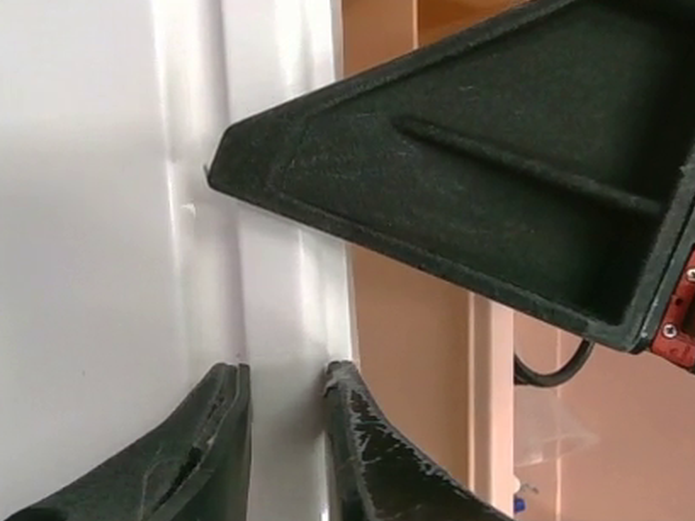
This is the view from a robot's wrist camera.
How far does the spot at <272, 459> sit from the spot at <512, 245>? Give it in inches.
approximately 2.4 inches
Need the camera-distance difference: the spot at <641, 492> minus the spot at <388, 267>. Give it in inches.
approximately 4.3 inches
Along the viewing direction, how far away is the spot at <512, 245>? Give it in inches.
approximately 5.3 inches
